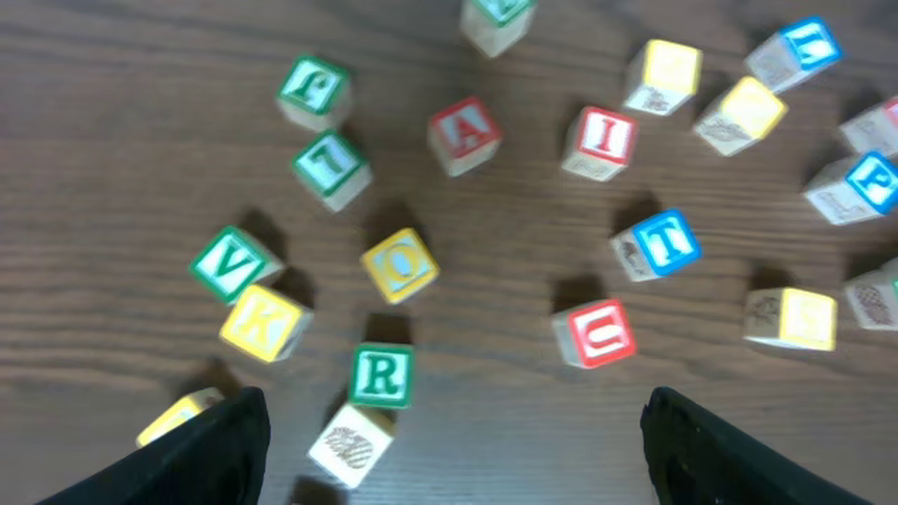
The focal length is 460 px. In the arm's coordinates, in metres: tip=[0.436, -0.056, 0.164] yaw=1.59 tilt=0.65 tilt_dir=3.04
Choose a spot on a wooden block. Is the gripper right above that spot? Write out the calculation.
Wooden block: pixel (400, 265)
Spot straight below the gripper: (423, 366)
Offset right in the image ≈ -0.014 m
Offset up in the image ≈ 0.053 m
Image right, in the arm's axes = (cos(yaw), sin(yaw)) = (cos(1.59), sin(1.59)) = (-0.019, 1.000)
Image up, in the arm's axes = (-sin(yaw), cos(yaw)) = (-1.000, -0.019)
Move = offset right * image right + offset up * image up = -0.014 * (-0.019, 1.000) + 0.053 * (-1.000, -0.019) = (-0.053, -0.015) m
New position = tip + move = (0.436, -0.056) + (-0.053, -0.015) = (0.383, -0.071) m
Length of the move = sqrt((-0.053)^2 + (-0.015)^2) = 0.055 m
Lined up (within 0.02 m)? 0.055 >= 0.02, so no
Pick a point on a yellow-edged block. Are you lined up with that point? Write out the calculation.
Yellow-edged block: pixel (267, 321)
Spot straight below the gripper: (423, 366)
Offset right in the image ≈ -0.081 m
Offset up in the image ≈ 0.024 m
Image right, in the arm's axes = (cos(yaw), sin(yaw)) = (cos(1.59), sin(1.59)) = (-0.019, 1.000)
Image up, in the arm's axes = (-sin(yaw), cos(yaw)) = (-1.000, -0.019)
Move = offset right * image right + offset up * image up = -0.081 * (-0.019, 1.000) + 0.024 * (-1.000, -0.019) = (-0.022, -0.081) m
New position = tip + move = (0.436, -0.056) + (-0.022, -0.081) = (0.414, -0.137) m
Length of the move = sqrt((-0.022)^2 + (-0.081)^2) = 0.084 m
Lined up (within 0.02 m)? 0.084 >= 0.02, so no
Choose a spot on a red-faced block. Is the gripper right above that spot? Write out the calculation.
Red-faced block: pixel (604, 131)
Spot straight below the gripper: (423, 366)
Offset right in the image ≈ 0.099 m
Offset up in the image ≈ 0.133 m
Image right, in the arm's axes = (cos(yaw), sin(yaw)) = (cos(1.59), sin(1.59)) = (-0.019, 1.000)
Image up, in the arm's axes = (-sin(yaw), cos(yaw)) = (-1.000, -0.019)
Move = offset right * image right + offset up * image up = 0.099 * (-0.019, 1.000) + 0.133 * (-1.000, -0.019) = (-0.135, 0.096) m
New position = tip + move = (0.436, -0.056) + (-0.135, 0.096) = (0.301, 0.040) m
Length of the move = sqrt((-0.135)^2 + 0.096^2) = 0.166 m
Lined up (within 0.02 m)? 0.166 >= 0.02, so no
